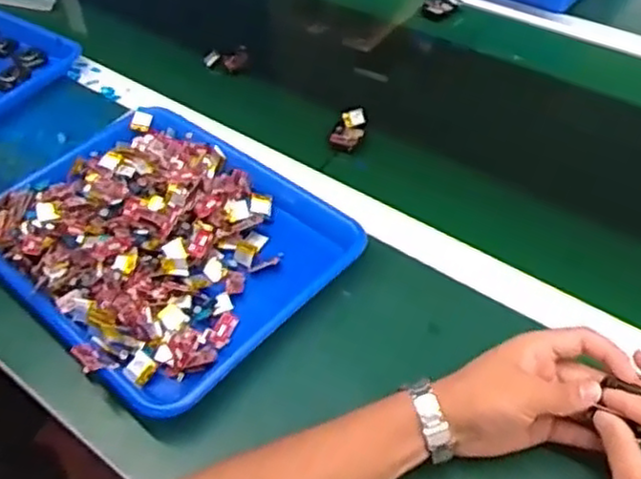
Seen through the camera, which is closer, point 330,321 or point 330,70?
point 330,321

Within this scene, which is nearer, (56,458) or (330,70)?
(56,458)

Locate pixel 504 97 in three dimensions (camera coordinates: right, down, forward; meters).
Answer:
(0.334, -0.257, 1.258)

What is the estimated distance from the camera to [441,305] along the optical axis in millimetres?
592

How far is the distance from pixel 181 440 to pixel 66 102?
0.457 metres

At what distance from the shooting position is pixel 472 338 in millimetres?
581

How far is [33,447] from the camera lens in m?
0.871

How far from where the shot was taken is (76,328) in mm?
601

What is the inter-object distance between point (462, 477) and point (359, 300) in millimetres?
168

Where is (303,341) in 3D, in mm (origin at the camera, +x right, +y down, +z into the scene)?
(-14, 84, 589)

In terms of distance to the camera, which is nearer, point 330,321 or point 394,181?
point 330,321

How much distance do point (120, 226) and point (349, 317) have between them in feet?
0.727

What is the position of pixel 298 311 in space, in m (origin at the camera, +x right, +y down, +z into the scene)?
(-0.018, 0.060, 0.595)

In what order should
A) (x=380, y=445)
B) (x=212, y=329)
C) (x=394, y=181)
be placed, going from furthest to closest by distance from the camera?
(x=394, y=181)
(x=212, y=329)
(x=380, y=445)

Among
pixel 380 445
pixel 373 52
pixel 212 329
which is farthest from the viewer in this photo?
pixel 373 52

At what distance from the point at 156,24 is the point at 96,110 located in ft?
4.184

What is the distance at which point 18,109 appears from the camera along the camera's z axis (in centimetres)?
82.0

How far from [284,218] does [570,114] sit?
771 millimetres

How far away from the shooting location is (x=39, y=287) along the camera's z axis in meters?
0.609

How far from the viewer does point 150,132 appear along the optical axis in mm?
748

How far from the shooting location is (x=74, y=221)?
0.660m

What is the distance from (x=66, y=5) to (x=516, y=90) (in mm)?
1088

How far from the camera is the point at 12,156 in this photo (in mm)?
776
